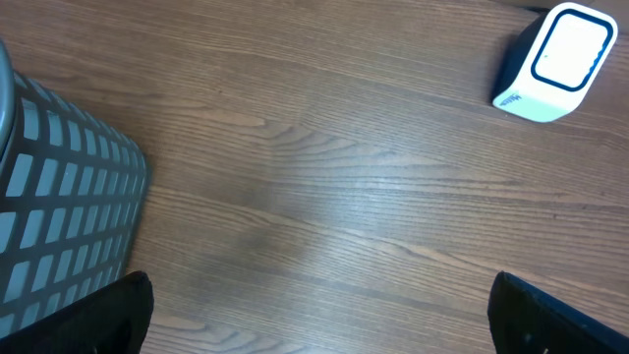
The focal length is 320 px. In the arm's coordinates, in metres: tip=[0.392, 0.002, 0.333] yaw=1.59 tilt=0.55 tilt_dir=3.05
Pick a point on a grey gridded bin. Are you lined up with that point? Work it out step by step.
Grey gridded bin: pixel (75, 171)
Where the gripper would land: (297, 224)
Error right in the picture ≈ -0.175 m
Error up in the picture ≈ 0.050 m
Picture right, in the arm's axes = (cos(yaw), sin(yaw)) = (cos(1.59), sin(1.59)) = (-0.019, 1.000)
Picture up, in the arm's axes = (-sin(yaw), cos(yaw)) = (-1.000, -0.019)
Move = error right × picture right + error up × picture up = -0.175 × (-0.019, 1.000) + 0.050 × (-1.000, -0.019) = (-0.047, -0.176) m
Target = tip + move = (0.392, 0.002) + (-0.047, -0.176) = (0.345, -0.174) m
Distance to move = √((-0.047)² + (-0.176)²) = 0.182 m
Lined up (within 0.02 m)? 0.182 ≥ 0.02, so no
